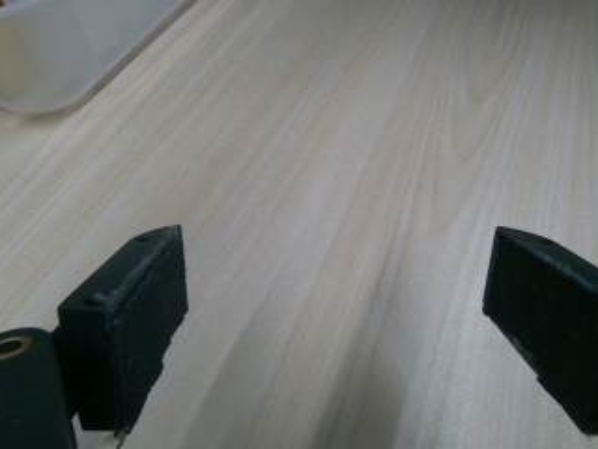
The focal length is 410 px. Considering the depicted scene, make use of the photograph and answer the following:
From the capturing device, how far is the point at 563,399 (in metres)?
0.072

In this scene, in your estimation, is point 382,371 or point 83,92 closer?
point 382,371

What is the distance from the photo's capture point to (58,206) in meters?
0.148

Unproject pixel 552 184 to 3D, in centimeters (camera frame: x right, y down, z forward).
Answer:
(11.0, -1.7, 17.5)

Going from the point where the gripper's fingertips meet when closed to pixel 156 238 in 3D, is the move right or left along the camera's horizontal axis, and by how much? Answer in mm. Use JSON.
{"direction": "left", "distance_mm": 40}

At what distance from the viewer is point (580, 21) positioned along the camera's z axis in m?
0.249

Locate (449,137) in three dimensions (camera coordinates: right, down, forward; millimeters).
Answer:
(69, -40, 185)

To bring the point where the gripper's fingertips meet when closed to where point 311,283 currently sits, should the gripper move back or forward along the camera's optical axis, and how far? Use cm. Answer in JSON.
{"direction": "forward", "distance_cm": 2.8}

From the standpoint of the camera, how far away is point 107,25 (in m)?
0.164

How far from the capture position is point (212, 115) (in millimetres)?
180

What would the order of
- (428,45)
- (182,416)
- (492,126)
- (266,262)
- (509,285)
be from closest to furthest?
(509,285)
(182,416)
(266,262)
(492,126)
(428,45)

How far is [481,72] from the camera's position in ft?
0.699

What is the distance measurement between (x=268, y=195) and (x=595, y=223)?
135mm

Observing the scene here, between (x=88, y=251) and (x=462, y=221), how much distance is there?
0.458 ft

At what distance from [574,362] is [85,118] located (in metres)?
0.186

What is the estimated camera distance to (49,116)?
171 mm

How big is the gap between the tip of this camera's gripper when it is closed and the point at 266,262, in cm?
3.9

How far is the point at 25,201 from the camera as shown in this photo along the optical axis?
148 millimetres

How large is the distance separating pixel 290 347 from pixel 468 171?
0.108m

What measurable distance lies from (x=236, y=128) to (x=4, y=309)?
10.7 centimetres

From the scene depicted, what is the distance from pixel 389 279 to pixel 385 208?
0.101 ft

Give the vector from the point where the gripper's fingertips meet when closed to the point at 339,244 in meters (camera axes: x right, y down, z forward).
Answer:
(0.004, 0.001, 0.037)

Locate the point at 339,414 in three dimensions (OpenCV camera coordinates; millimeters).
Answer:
(12, 56, 119)

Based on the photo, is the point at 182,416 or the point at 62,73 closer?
the point at 182,416

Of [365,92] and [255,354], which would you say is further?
[365,92]

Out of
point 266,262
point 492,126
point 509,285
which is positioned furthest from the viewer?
point 492,126

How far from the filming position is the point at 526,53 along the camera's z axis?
8.92 inches
